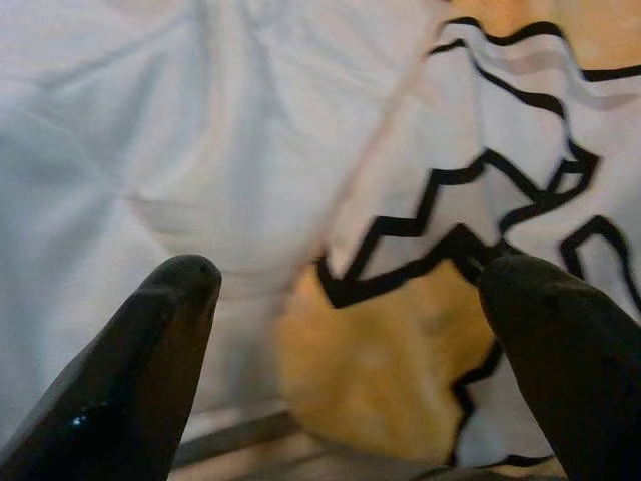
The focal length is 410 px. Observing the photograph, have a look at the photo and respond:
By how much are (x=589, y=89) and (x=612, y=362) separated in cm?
13.2

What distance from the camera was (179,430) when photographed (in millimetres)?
76

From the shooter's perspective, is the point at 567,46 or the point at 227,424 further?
the point at 567,46

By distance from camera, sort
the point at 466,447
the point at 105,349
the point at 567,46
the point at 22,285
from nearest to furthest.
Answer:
the point at 105,349
the point at 22,285
the point at 466,447
the point at 567,46

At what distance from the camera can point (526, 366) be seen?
8.3cm

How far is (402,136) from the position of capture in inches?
5.48

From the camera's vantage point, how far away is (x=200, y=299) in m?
0.086

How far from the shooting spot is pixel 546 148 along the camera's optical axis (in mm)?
141

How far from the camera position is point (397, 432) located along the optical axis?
0.410ft

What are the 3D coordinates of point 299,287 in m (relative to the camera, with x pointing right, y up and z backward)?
(-0.006, -0.015, -0.124)

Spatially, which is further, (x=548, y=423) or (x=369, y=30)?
(x=369, y=30)

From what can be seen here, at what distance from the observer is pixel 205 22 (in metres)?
0.163

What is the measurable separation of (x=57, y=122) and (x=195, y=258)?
0.071m

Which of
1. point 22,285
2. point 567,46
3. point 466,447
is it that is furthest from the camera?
point 567,46

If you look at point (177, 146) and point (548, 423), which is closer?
point (548, 423)

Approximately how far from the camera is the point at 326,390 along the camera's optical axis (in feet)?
0.406

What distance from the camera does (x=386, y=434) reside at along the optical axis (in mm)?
125

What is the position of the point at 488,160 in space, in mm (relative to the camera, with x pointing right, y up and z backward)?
(56, 26, -136)

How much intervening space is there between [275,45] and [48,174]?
0.097 metres

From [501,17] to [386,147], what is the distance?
9.0cm

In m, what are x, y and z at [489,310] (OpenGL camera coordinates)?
(0.041, -0.017, -0.098)

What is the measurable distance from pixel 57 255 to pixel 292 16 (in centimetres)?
13.6

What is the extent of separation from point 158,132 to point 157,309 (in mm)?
80
